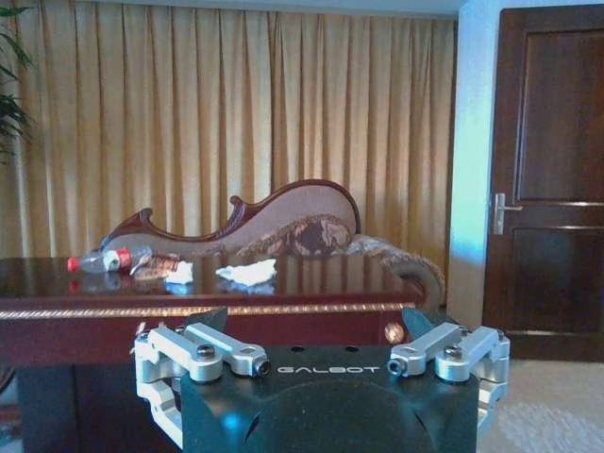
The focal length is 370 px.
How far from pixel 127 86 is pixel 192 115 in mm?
514

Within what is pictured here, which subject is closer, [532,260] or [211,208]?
[532,260]

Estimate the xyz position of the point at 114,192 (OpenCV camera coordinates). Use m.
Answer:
(-1.398, -0.273, 2.798)

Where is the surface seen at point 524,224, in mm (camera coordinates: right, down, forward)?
(1310, -22, 2131)

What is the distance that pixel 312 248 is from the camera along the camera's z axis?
2.125 meters

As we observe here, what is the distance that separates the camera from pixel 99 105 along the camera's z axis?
8.912 ft

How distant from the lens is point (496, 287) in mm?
2195

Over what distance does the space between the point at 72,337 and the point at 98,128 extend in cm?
240.1

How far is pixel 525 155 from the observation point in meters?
2.093

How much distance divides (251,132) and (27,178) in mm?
1693

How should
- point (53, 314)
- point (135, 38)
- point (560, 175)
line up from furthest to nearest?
point (135, 38) > point (560, 175) > point (53, 314)

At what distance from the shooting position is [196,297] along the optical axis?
795 millimetres

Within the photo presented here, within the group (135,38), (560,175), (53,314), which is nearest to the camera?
(53,314)

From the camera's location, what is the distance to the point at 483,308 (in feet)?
7.329

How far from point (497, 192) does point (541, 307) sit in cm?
73.1

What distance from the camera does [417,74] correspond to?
9.754ft

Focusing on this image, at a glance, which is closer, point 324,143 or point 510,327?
point 510,327

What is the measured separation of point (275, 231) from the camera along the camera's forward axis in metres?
2.186

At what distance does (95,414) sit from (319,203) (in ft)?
5.273

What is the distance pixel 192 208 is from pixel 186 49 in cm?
118.3

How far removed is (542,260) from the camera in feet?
7.026

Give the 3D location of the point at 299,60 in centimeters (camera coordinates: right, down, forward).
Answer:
(0.9, -129.8, 286.1)

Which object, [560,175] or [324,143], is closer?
[560,175]
